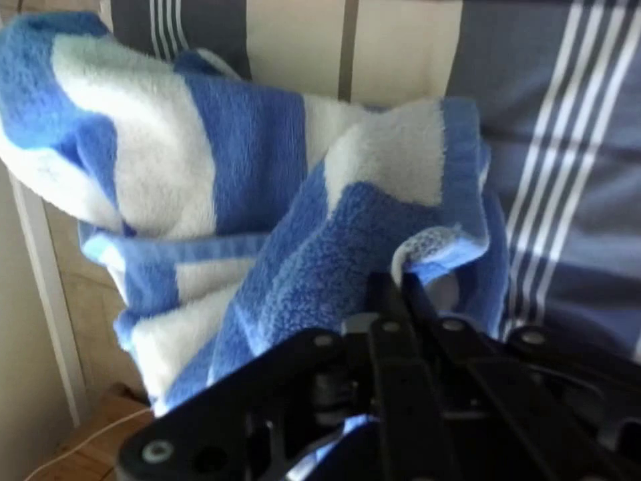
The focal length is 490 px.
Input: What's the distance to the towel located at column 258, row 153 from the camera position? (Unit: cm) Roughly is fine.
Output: Approximately 31 cm.
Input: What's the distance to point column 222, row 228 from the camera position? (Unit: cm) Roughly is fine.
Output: Approximately 32 cm.
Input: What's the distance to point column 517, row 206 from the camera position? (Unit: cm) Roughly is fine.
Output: Approximately 34 cm.
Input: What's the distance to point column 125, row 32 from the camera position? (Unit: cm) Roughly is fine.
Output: Approximately 42 cm.
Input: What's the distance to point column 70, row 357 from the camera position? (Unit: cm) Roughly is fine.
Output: Approximately 194 cm.
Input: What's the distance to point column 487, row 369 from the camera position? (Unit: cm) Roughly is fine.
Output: Approximately 10 cm.
